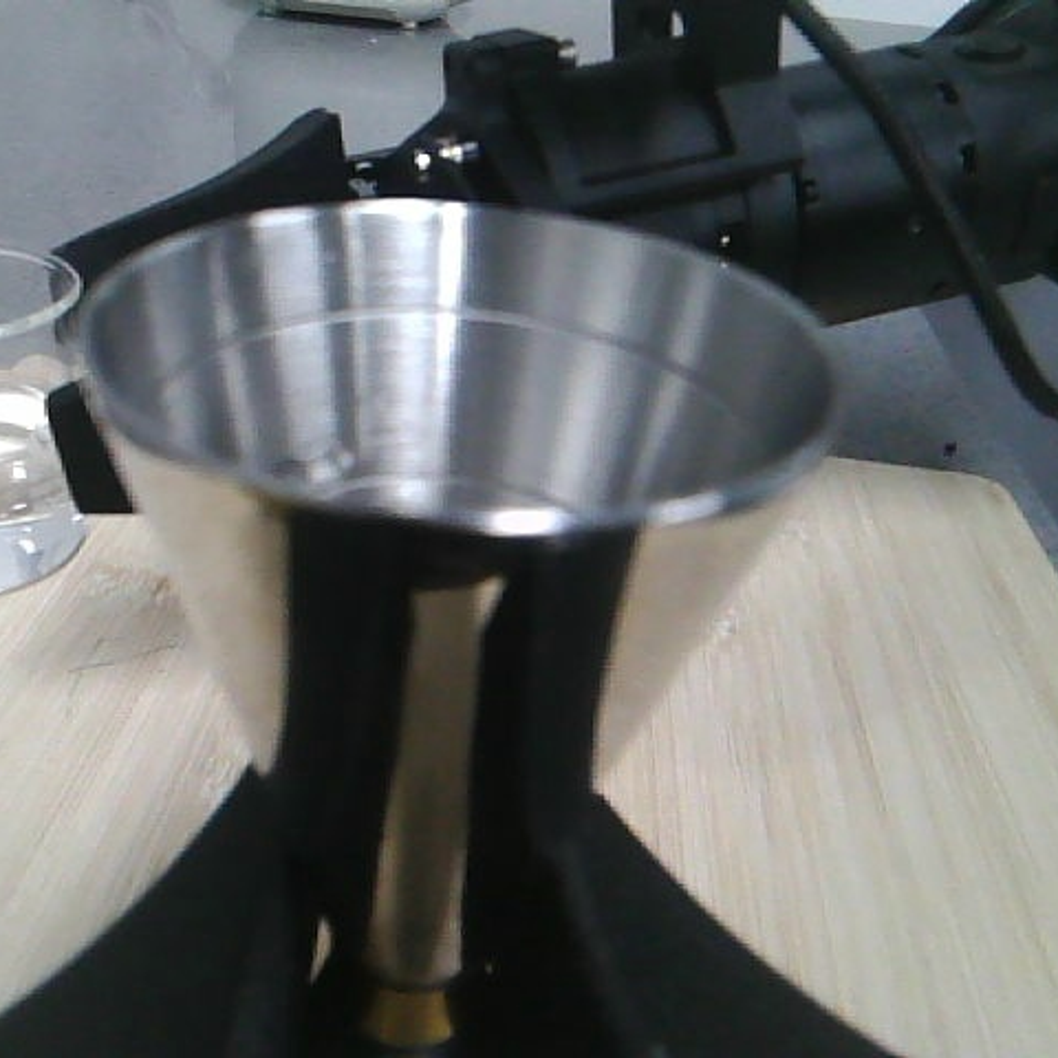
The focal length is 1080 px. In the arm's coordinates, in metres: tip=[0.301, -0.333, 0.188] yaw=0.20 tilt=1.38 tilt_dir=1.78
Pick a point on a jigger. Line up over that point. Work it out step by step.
Jigger: at (455, 457)
Going straight down, the gripper lands at: (411, 793)
Gap right in the picture: about 0.001 m
Gap up in the picture: about -0.004 m
Picture right, in the arm's axes = (cos(yaw), sin(yaw)) = (cos(0.20), sin(0.20)) = (0.980, 0.199)
Picture up, in the arm's axes = (-sin(yaw), cos(yaw)) = (-0.199, 0.980)
Move = gap right * picture right + gap up * picture up = 0.001 * (0.980, 0.199) + (-0.004) * (-0.199, 0.980) = (0.002, -0.004) m
Target = tip + move = (0.301, -0.333) + (0.002, -0.004) = (0.303, -0.337) m
Length of the move = sqrt(0.002^2 + (-0.004)^2) = 0.004 m
Lined up before moving (within 0.02 m)? 0.004 < 0.02, so yes
